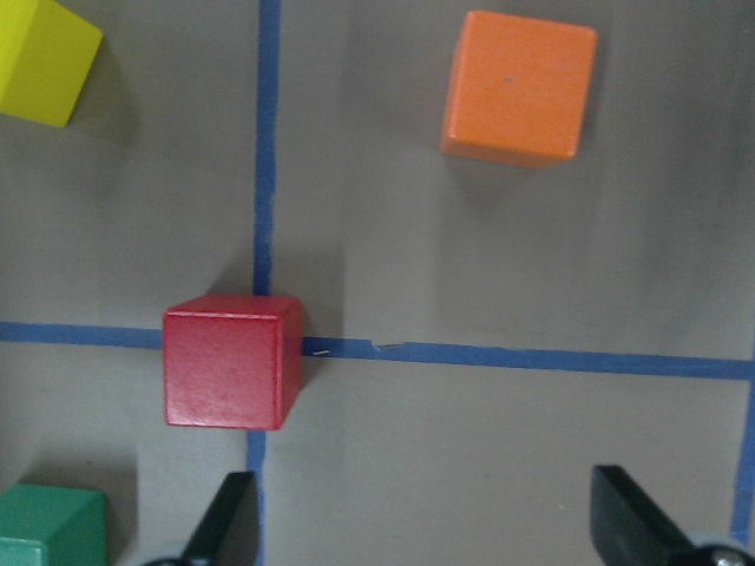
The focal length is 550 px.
Question: Does the yellow cube seen at column 48, row 46 fall inside a 9 cm radius around the gripper's fingertips?
Answer: no

Question: If the gripper moves to the left, does it get farther from the green cube seen at column 51, row 525?
Answer: no

Question: Direction check: does moving the red block seen at column 231, row 347 to the yellow cube seen at column 48, row 46 mean going left or right in the image?
Answer: left

